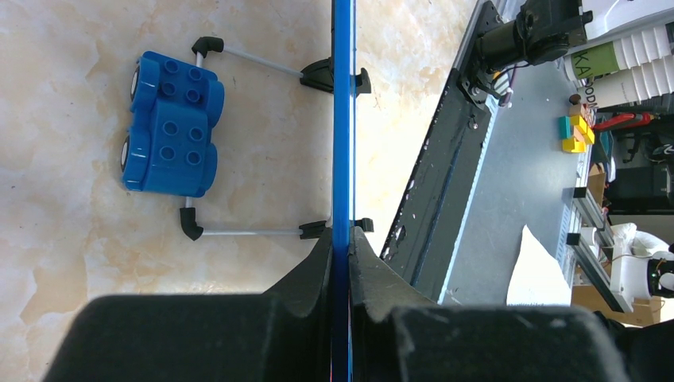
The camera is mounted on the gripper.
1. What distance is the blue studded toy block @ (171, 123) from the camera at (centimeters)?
21.9 cm.
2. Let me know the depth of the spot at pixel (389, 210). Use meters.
0.405 m.
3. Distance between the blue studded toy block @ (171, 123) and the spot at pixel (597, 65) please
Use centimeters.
95.0 cm.
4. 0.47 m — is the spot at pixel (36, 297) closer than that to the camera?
Yep.
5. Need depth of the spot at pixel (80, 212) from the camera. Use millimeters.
215 mm.
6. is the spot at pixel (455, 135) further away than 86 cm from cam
Nope.
